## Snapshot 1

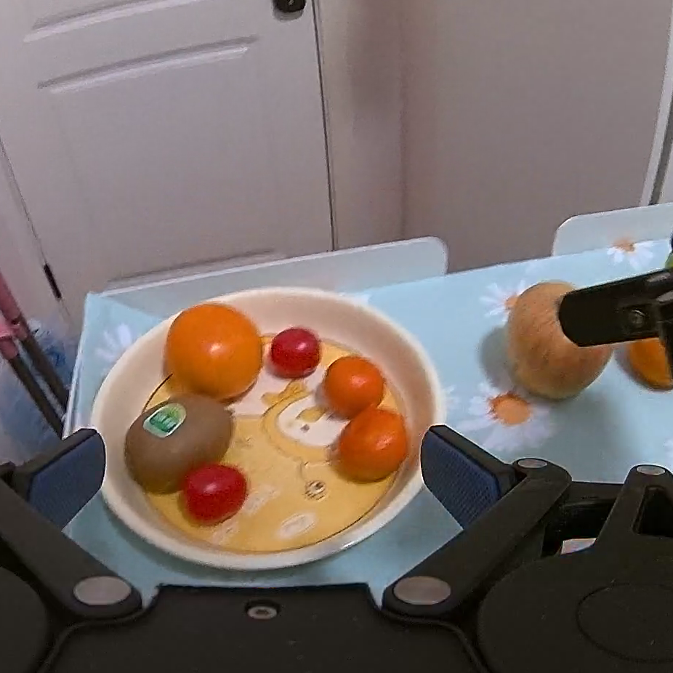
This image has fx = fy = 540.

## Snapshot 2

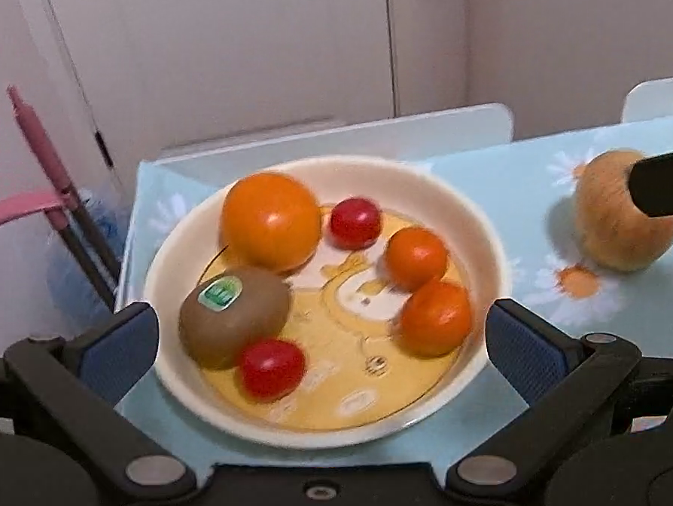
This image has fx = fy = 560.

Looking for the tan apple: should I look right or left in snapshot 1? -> right
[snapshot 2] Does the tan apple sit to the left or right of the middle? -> right
